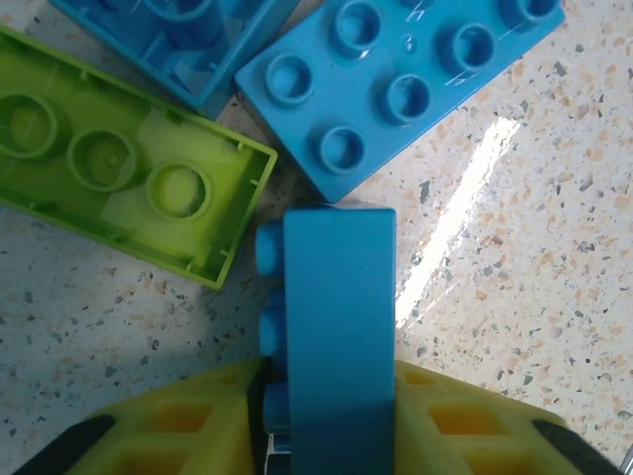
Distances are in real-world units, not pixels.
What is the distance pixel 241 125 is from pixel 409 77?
4.0 cm

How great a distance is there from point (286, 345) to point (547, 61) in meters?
0.097

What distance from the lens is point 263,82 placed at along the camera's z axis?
0.238 ft

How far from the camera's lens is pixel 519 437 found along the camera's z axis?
0.188ft

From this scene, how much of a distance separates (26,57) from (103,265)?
0.150 ft

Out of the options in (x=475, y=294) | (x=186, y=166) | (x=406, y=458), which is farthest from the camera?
(x=475, y=294)

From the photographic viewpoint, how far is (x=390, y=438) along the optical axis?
70mm

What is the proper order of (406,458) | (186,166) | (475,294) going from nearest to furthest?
(406,458) < (186,166) < (475,294)

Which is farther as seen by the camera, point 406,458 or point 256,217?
point 256,217

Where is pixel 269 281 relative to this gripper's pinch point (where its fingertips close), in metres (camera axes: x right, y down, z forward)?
(-0.013, -0.023, 0.004)

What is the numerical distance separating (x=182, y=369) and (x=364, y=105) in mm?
76

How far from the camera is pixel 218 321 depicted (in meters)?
0.096

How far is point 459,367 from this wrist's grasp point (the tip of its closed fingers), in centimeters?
4.1

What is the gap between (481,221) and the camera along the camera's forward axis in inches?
4.01

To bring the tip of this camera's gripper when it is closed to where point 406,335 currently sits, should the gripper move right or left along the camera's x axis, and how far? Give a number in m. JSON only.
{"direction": "right", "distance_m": 0.023}

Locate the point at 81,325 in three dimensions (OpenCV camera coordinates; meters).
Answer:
(-0.057, 0.021, 0.092)

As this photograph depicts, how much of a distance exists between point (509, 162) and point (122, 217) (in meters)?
0.096

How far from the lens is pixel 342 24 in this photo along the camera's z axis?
0.238 ft

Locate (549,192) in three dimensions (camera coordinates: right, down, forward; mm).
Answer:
(63, -12, 103)

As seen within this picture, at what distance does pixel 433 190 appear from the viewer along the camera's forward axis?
0.325ft

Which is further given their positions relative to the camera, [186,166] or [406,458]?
[186,166]

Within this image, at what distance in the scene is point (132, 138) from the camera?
0.262 ft

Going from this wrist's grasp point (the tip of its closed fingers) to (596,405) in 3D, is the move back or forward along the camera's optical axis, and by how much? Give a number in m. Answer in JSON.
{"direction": "forward", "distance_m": 0.020}

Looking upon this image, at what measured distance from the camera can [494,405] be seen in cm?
6.6

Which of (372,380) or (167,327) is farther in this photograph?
(167,327)

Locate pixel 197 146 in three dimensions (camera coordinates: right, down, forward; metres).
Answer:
(-0.025, -0.019, 0.082)

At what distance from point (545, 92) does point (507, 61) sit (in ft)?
0.096
